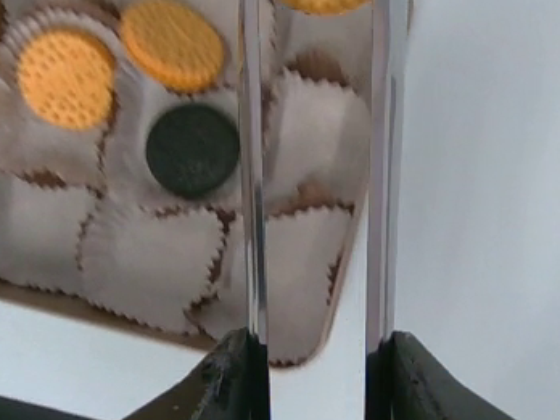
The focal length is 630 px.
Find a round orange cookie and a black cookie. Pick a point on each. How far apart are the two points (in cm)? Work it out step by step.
Round orange cookie: at (171, 42), depth ≈ 28.3 cm
Black cookie: at (193, 145), depth ≈ 30.8 cm
Gap in the image plane ≈ 4.2 cm
Depth gap = 30.8 - 28.3 = 2.5 cm
Straight-line distance = √(gap in the image plane² + depth gap²) = √(4.2² + 2.5²) = 4.9 cm
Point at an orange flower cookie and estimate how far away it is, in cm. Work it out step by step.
Pixel: (65, 70)
Edge pixels: (65, 29), (65, 127)
Size in pixels = 127 - 29 = 98 px
Actual size ≈ 4.6 cm
Depth = focal length · actual size / size in pixels = 630 · 4.6 / 98 = 29.6 cm
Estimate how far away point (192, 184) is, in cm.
31.2
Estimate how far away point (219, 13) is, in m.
0.302
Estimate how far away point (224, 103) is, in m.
0.307
